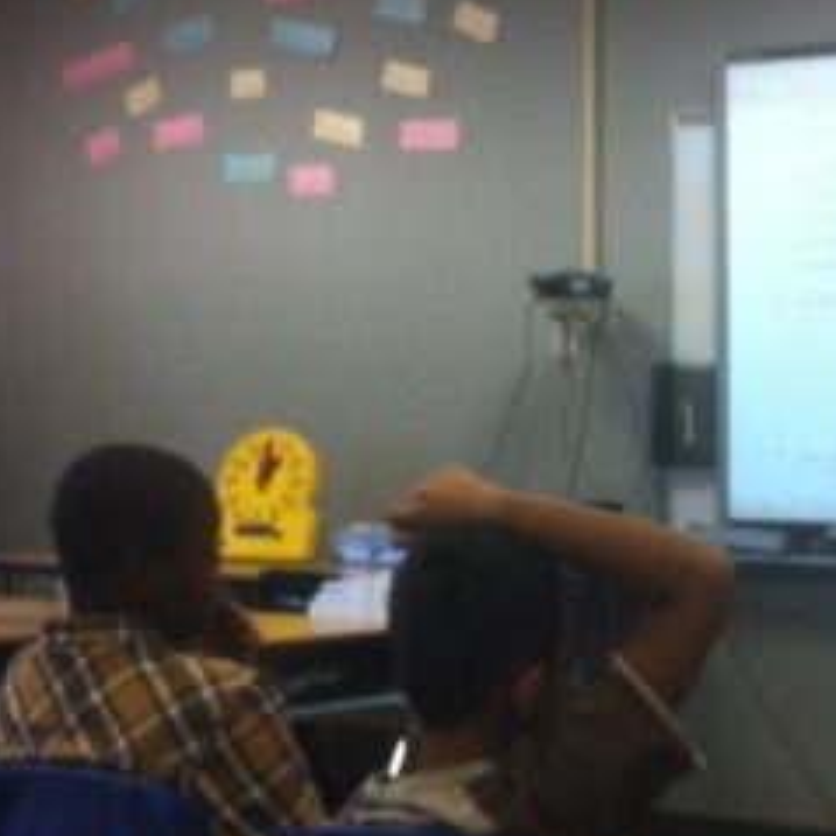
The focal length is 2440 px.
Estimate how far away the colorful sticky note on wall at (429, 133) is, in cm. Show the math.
Edge pixels: (398, 136), (461, 136)
True size ≈ 16.1 cm
Apparent size = 461 − 398 = 63 px
Depth = focal length × true size / apparent size = 2440 × 16.1 / 63 = 623.6 cm
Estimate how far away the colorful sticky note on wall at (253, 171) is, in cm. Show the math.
Edge pixels: (221, 171), (279, 167)
True size ≈ 16.0 cm
Apparent size = √((279 − 221)² + (171 − 167)²) = 58 px
Depth = focal length × true size / apparent size = 2440 × 16.0 / 58 = 673.1 cm
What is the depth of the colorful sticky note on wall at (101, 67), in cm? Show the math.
Edge pixels: (60, 82), (134, 52)
True size ≈ 22.7 cm
Apparent size = √((134 − 60)² + (82 − 52)²) = 80 px
Depth = focal length × true size / apparent size = 2440 × 22.7 / 80 = 692.4 cm
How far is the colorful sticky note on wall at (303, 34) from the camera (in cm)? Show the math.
Edge pixels: (270, 29), (337, 45)
True size ≈ 18.6 cm
Apparent size = √((337 − 270)² + (45 − 29)²) = 69 px
Depth = focal length × true size / apparent size = 2440 × 18.6 / 69 = 657.7 cm
